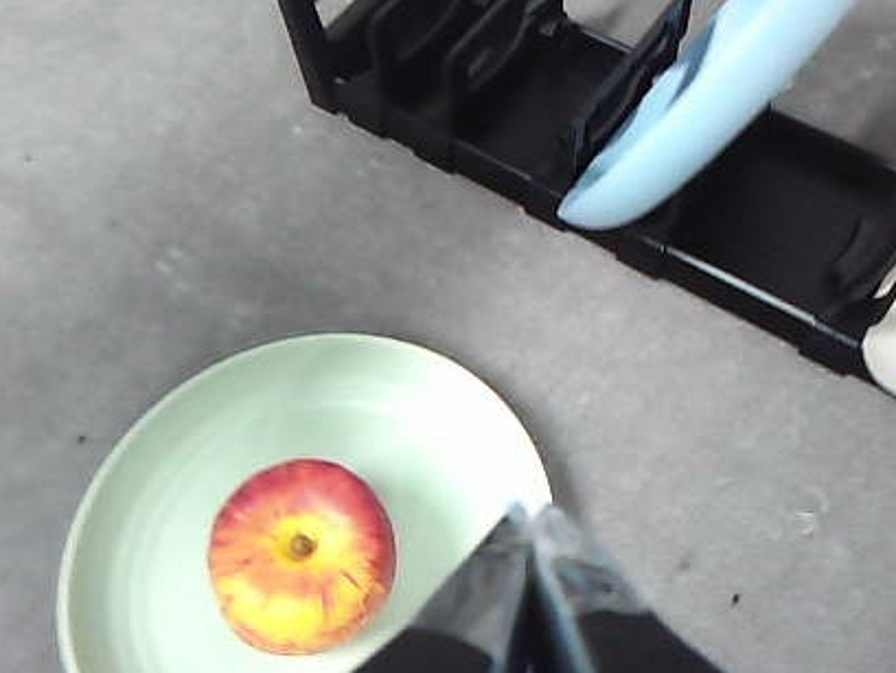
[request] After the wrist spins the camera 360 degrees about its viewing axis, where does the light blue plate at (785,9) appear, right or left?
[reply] Right
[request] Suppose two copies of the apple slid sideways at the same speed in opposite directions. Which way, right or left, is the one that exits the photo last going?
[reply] Right
